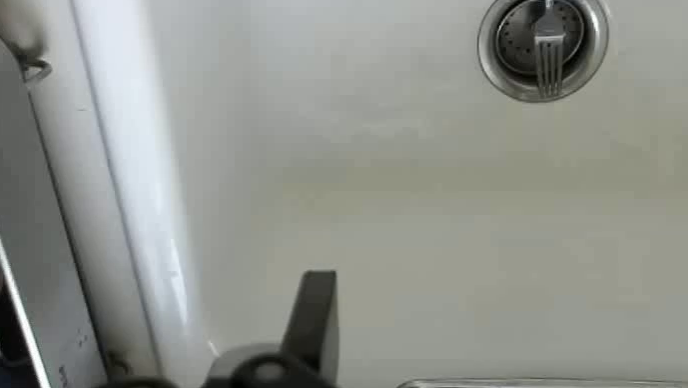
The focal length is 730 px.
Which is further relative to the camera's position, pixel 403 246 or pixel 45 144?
pixel 403 246

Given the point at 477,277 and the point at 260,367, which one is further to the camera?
the point at 477,277

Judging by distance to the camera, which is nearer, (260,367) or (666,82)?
(260,367)

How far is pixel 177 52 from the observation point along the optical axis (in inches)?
19.61

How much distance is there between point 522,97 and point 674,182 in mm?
164

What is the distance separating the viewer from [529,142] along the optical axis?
2.211ft

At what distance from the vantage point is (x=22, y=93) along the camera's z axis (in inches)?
16.97

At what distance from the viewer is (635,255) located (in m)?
0.637

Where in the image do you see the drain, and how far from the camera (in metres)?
(515, 43), 0.639 metres

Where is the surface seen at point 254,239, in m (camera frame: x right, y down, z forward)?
(-0.078, 0.040, 0.649)

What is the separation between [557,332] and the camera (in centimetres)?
55.8

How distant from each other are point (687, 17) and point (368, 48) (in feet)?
0.896

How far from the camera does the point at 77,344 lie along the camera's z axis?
512 millimetres

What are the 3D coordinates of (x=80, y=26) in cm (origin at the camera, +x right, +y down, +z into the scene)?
(-16.0, -10.2, 46.5)

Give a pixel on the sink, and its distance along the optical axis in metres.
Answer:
[373, 266], 0.646 metres

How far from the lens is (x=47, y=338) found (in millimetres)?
467

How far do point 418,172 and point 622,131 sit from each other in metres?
0.192

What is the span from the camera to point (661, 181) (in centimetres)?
66.3

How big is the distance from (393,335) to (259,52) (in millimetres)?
266
